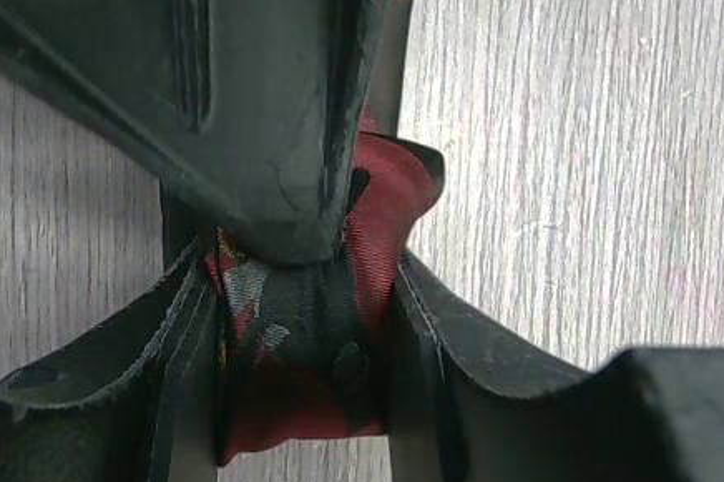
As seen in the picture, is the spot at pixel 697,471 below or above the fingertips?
The spot at pixel 697,471 appears below the fingertips in the picture.
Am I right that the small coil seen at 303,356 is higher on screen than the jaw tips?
No.
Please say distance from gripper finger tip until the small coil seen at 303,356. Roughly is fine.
Something like 0.04 m.
